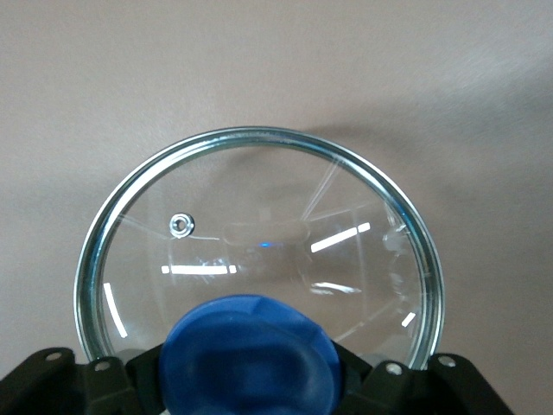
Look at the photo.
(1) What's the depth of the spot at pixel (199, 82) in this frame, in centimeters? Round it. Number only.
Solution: 22
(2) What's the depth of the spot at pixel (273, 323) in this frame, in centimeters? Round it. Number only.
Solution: 11
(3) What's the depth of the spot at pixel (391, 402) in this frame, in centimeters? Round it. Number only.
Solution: 9
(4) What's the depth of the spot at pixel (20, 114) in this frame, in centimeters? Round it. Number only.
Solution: 23
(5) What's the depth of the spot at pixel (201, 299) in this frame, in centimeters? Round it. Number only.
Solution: 24
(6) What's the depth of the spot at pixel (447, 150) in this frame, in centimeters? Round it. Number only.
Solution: 21
